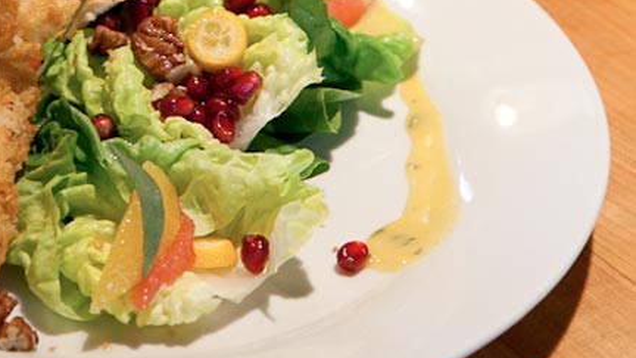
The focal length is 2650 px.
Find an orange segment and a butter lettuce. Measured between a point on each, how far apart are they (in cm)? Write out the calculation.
Orange segment: at (134, 249), depth: about 84.5 cm
Butter lettuce: at (102, 195), depth: about 87.2 cm
Difference in the image plane: about 1.8 cm
Depth difference = 87.2 - 84.5 = 2.7 cm
Total distance = sqrt(difference in the image plane^2 + depth difference^2) = sqrt(1.8^2 + 2.7^2) = 3.2 cm
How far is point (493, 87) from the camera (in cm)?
92.1
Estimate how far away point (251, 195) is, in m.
0.859
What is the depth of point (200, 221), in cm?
86.6
